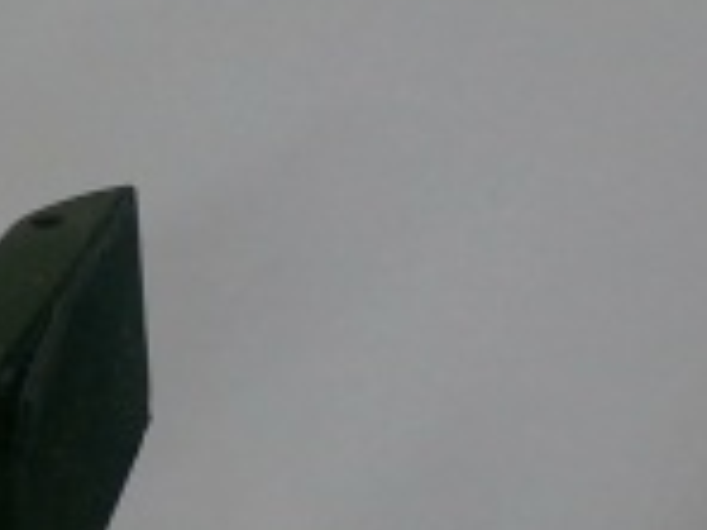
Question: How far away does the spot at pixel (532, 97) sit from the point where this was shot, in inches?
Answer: 10.4 inches

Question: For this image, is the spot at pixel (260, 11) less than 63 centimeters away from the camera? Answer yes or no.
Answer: Yes

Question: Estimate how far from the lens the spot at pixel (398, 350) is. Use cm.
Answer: 22.7 centimeters

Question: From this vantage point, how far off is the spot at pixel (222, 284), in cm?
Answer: 22.7 centimeters

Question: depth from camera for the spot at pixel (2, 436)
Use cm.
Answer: 7.1 centimeters

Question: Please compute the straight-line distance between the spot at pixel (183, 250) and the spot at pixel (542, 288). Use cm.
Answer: 8.3 centimeters

